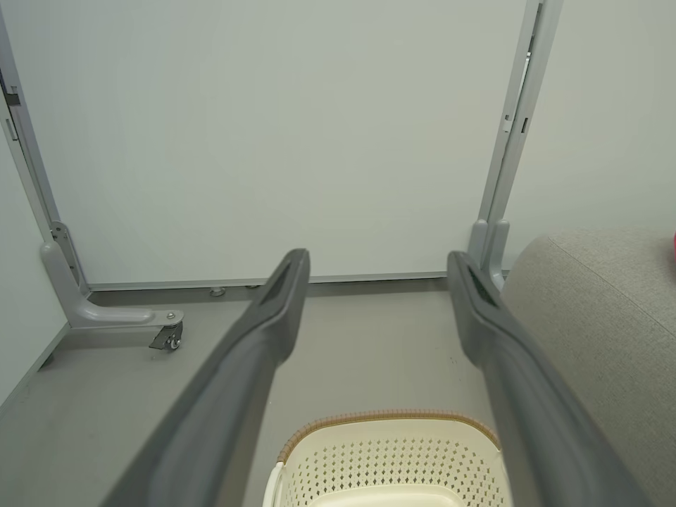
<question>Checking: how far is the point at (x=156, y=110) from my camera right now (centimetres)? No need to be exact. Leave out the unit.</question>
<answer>67</answer>
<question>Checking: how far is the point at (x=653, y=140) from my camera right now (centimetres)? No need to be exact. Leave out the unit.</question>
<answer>80</answer>
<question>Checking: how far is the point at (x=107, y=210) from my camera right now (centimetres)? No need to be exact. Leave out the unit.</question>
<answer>75</answer>
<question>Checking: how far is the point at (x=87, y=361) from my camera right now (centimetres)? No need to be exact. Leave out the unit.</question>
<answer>74</answer>
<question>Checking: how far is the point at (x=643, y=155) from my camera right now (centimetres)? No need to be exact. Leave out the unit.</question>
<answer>82</answer>
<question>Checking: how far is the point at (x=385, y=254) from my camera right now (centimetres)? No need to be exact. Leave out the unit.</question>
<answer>88</answer>
